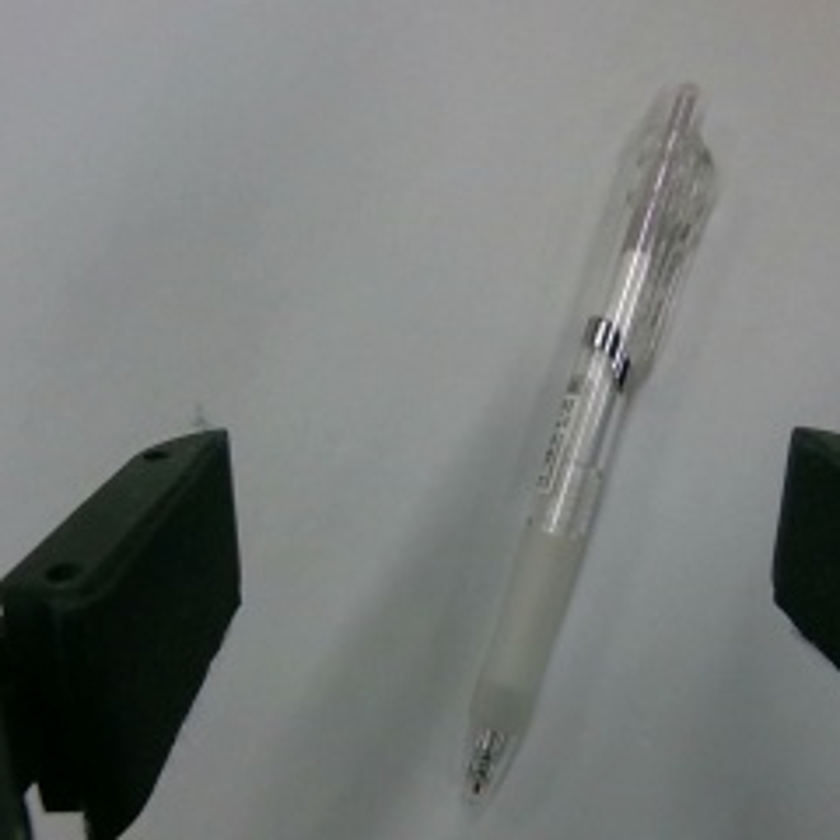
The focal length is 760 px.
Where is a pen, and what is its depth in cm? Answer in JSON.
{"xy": [666, 194], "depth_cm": 16.2}
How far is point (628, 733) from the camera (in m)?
0.150
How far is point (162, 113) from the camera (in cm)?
17.6
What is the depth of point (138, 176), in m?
0.174
